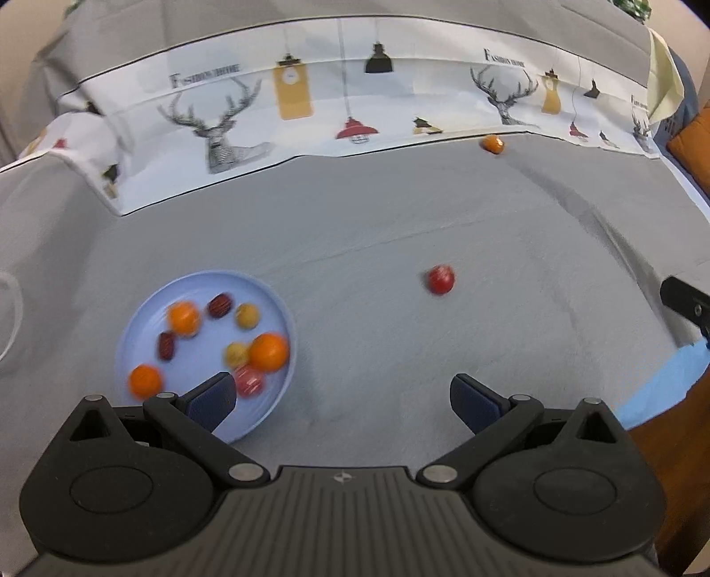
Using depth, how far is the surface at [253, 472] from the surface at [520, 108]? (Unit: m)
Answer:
0.835 m
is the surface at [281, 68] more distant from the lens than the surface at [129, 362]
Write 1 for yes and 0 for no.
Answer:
1
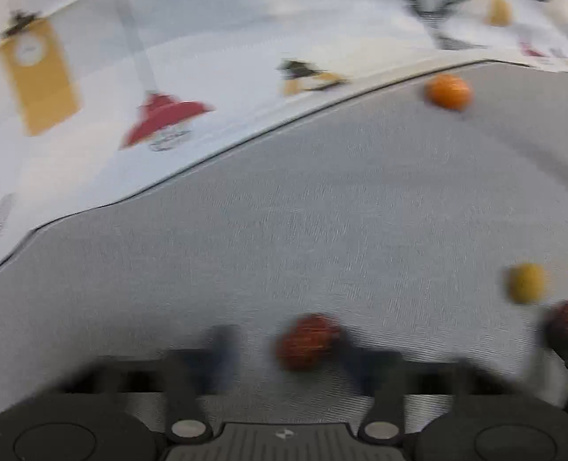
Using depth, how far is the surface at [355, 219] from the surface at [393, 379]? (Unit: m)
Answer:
0.128 m
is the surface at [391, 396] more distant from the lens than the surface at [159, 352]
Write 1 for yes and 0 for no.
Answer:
0
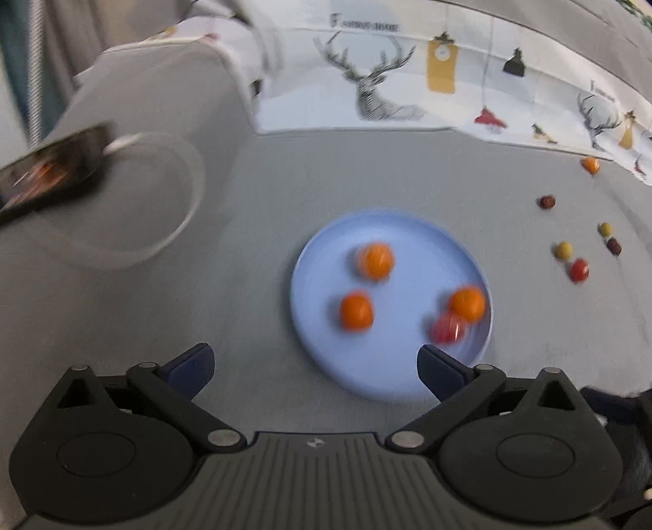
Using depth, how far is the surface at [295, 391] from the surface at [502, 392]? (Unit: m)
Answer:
0.195 m
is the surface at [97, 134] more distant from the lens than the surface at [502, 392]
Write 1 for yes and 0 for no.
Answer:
1
